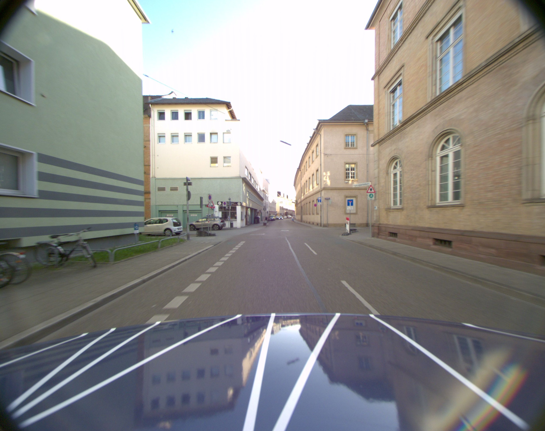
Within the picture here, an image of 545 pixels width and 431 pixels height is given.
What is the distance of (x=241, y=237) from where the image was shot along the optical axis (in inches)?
562

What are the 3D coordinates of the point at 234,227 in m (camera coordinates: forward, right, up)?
(25.38, -5.15, -1.33)

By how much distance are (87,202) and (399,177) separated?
1414 centimetres

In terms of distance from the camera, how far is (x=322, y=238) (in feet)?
42.7

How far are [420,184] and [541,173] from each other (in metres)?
3.70

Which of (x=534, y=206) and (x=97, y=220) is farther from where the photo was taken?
(x=97, y=220)

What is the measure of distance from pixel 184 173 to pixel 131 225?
16.0m

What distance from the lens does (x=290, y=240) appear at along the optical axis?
38.1 feet

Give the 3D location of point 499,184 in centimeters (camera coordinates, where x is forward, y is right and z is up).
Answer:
(535, 633, 91)

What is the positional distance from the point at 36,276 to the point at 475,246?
12471mm

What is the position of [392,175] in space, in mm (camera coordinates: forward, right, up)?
(10681, 6639, 2350)

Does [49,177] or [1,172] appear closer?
[1,172]

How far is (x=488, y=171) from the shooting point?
5.63m

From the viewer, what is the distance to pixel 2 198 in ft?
17.4

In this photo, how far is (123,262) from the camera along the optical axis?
655 cm

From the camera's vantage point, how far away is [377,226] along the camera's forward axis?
11.6 meters

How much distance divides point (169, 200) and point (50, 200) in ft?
62.0

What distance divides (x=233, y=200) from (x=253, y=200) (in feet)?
34.5

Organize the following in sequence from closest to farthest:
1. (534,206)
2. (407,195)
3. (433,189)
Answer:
1. (534,206)
2. (433,189)
3. (407,195)

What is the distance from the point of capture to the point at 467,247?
6180 millimetres

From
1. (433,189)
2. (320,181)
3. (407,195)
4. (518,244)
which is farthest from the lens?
(320,181)

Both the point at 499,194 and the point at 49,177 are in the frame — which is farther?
the point at 49,177

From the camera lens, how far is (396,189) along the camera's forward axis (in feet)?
35.2
